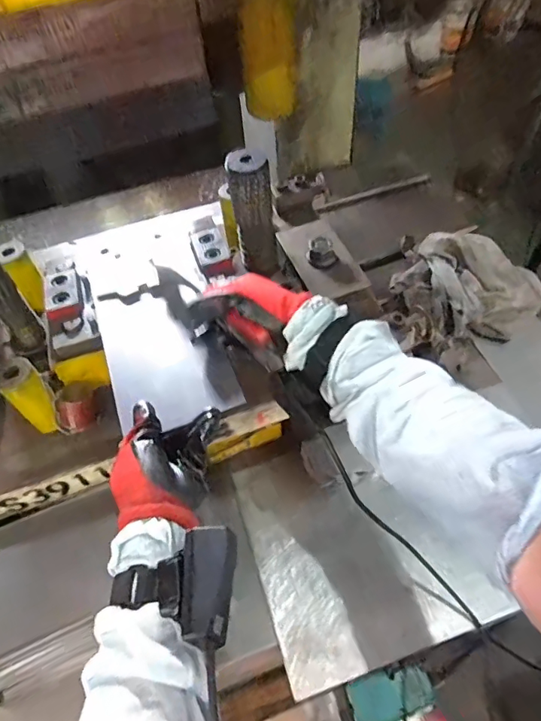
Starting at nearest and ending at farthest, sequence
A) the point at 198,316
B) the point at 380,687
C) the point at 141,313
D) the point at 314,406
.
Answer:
the point at 314,406
the point at 198,316
the point at 141,313
the point at 380,687

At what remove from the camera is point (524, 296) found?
2.538 ft

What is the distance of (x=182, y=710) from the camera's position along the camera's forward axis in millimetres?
291

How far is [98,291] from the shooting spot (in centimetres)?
56.2

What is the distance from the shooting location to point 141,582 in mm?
333

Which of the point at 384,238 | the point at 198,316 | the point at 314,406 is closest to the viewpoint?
the point at 314,406

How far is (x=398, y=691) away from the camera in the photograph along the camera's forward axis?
1.129 meters

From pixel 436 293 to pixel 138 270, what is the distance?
472 millimetres

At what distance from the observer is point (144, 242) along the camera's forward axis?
0.616 meters

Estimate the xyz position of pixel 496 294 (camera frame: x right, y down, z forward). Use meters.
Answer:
(0.370, -0.108, 0.780)

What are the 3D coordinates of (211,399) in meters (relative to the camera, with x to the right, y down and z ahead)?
(-0.059, 0.038, 0.476)

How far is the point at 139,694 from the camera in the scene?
0.284 metres

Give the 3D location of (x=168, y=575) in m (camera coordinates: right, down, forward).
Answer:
(-0.068, 0.144, 0.324)

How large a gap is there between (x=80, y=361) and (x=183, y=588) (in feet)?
1.053

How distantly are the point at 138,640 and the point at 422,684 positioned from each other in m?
1.097

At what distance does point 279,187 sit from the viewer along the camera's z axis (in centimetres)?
75.6

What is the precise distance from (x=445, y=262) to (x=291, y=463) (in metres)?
0.427

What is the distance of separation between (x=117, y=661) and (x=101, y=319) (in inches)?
13.68

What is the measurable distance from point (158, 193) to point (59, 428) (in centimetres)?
105.4

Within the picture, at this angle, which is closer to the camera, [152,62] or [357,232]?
[152,62]

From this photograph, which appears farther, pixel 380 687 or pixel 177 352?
pixel 380 687

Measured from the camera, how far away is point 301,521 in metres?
0.609

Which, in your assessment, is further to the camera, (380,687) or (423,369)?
(380,687)
